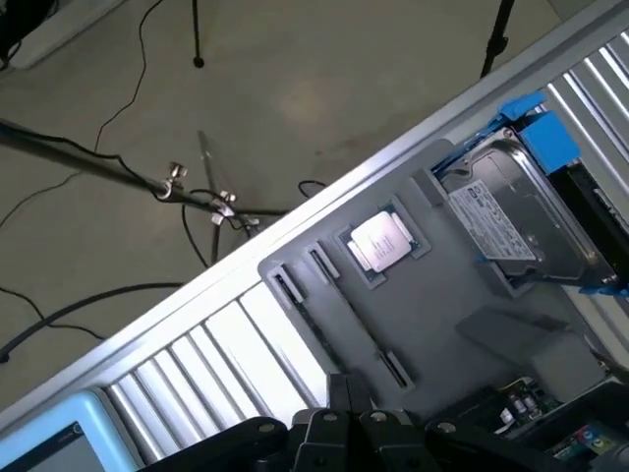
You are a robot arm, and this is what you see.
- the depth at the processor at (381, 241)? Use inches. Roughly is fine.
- Approx. 13 inches
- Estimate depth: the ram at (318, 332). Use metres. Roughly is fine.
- Approx. 0.33 metres
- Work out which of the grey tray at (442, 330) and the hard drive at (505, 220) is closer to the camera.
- The hard drive
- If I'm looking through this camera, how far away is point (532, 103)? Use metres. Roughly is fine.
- Approx. 0.19 metres
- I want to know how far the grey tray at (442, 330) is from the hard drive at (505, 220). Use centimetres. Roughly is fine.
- Approx. 13 centimetres
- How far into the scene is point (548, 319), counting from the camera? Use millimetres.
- Approx. 328 millimetres
